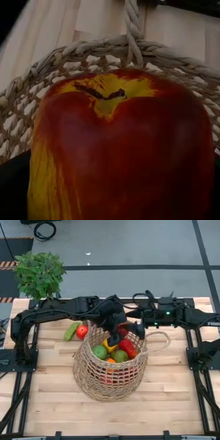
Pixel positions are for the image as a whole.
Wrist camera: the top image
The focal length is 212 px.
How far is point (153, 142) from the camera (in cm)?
6.4
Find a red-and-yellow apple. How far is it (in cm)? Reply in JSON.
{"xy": [122, 162], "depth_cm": 6.2}
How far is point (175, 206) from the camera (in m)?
0.066
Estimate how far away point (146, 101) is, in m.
0.071
